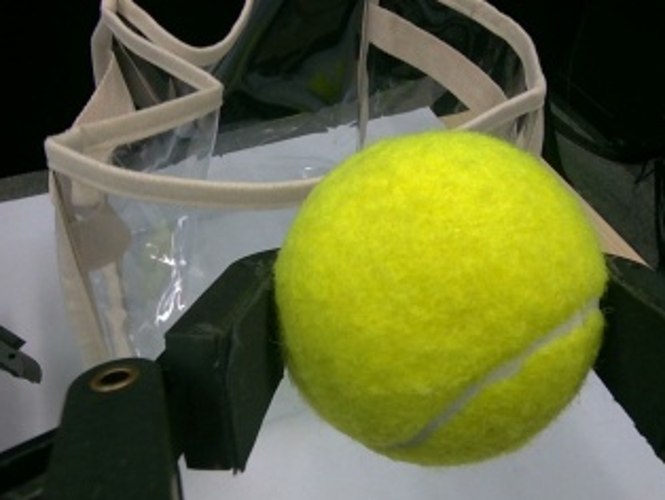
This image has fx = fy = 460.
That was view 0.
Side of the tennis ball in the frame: right.
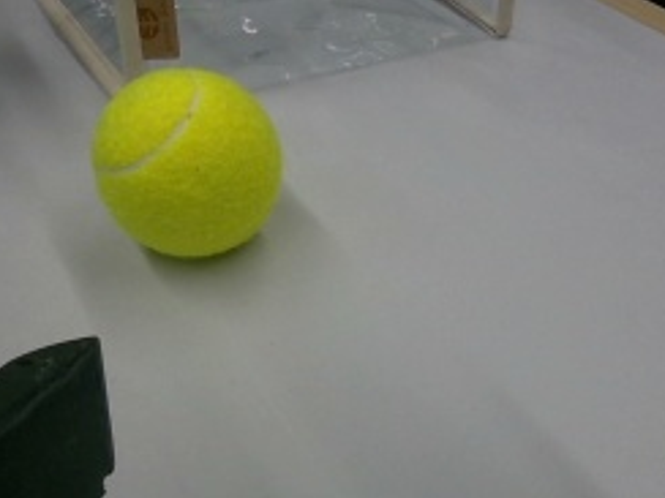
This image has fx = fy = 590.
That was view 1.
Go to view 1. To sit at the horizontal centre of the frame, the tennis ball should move right.
